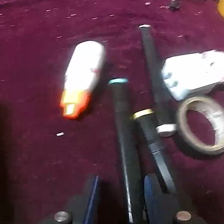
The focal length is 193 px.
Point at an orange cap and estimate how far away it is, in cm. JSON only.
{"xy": [76, 101], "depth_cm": 13.5}
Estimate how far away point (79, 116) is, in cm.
14.7
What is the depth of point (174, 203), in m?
0.09
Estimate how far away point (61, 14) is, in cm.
21.4
